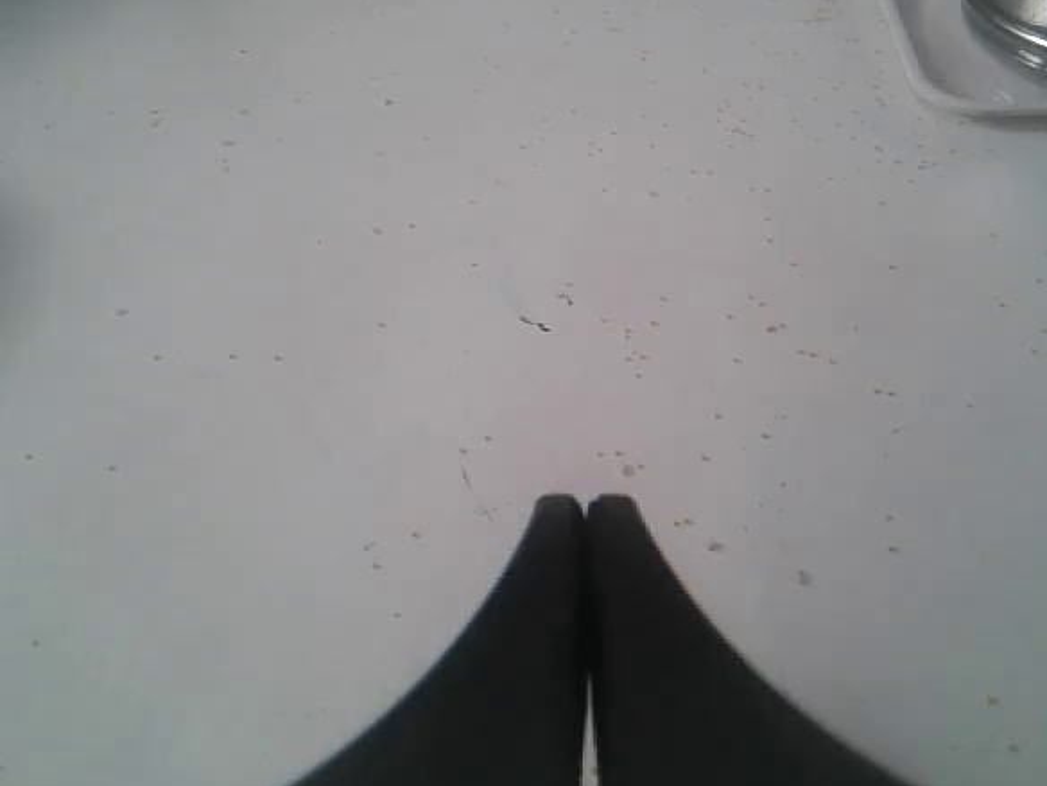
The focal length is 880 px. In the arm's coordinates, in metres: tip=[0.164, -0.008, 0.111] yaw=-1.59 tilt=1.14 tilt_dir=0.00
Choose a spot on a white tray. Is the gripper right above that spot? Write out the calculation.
White tray: pixel (958, 76)
Where the gripper would land: below the picture
Error right in the picture ~ 0.174 m
Error up in the picture ~ 0.309 m
Picture right, in the arm's axes = (cos(yaw), sin(yaw)) = (cos(-1.59), sin(-1.59)) = (-0.019, -1.000)
Picture up, in the arm's axes = (-sin(yaw), cos(yaw)) = (1.000, -0.019)
Move = error right * picture right + error up * picture up = 0.174 * (-0.019, -1.000) + 0.309 * (1.000, -0.019) = (0.306, -0.180) m
New position = tip + move = (0.164, -0.008) + (0.306, -0.180) = (0.470, -0.188) m
Length of the move = sqrt(0.306**2 + (-0.180)**2) = 0.355 m
Lined up (within 0.02 m)? 0.355 >= 0.02, so no
